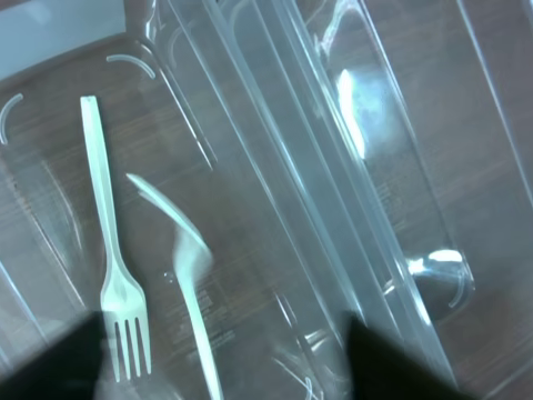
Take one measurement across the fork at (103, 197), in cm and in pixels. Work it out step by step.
Actual span ~ 18.2 cm
Opposite edges: (84, 96), (137, 376)
Span in pixels = sqrt((137 - 84)**2 + (376 - 96)**2) = 285 px
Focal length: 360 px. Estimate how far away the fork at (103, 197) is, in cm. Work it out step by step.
Depth = focal length * actual span / span in pixels = 360 * 18.2 / 285 = 23.0 cm
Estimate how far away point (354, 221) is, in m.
0.272
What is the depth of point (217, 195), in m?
0.246
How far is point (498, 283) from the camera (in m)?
0.305
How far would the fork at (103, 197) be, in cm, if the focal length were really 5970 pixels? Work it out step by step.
Depth = focal length * actual span / span in pixels = 5970 * 18.2 / 285 = 381.2 cm
